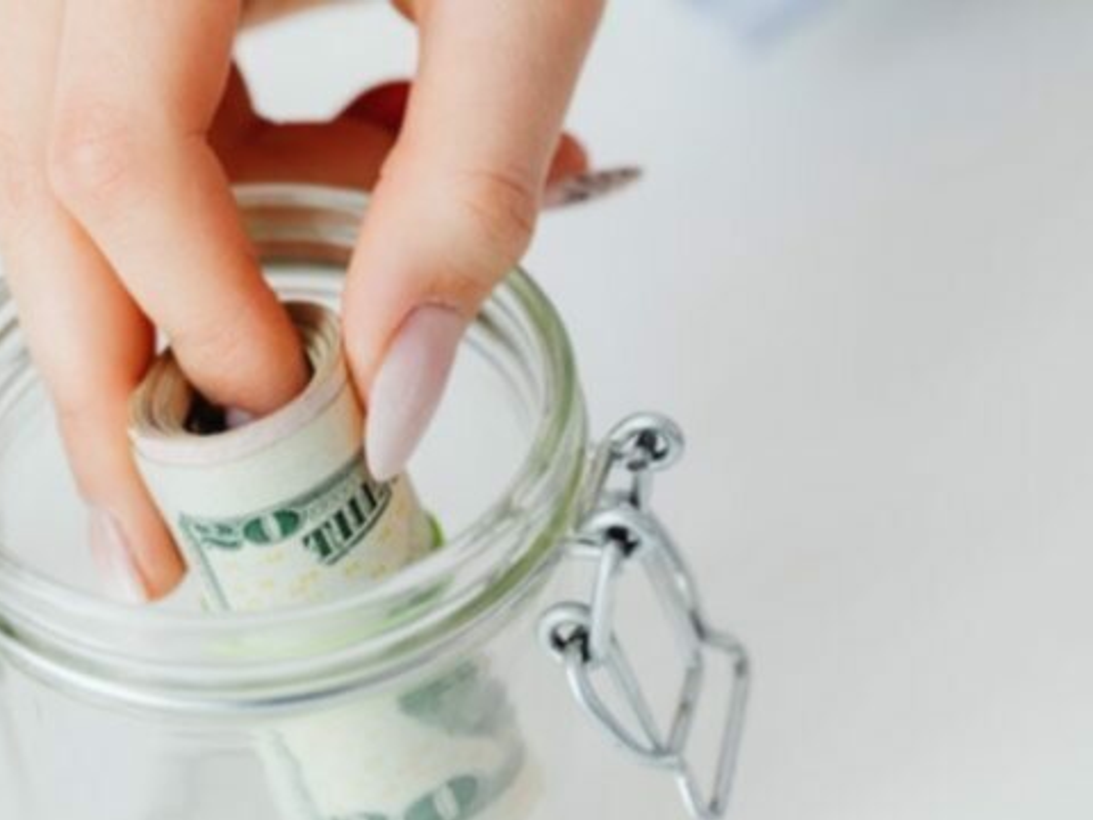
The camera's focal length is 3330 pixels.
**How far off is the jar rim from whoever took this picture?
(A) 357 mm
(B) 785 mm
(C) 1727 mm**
A

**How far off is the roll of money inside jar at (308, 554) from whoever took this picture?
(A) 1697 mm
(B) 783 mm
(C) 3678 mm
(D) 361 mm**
D

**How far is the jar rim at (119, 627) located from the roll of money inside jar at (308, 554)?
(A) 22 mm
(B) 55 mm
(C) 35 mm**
A

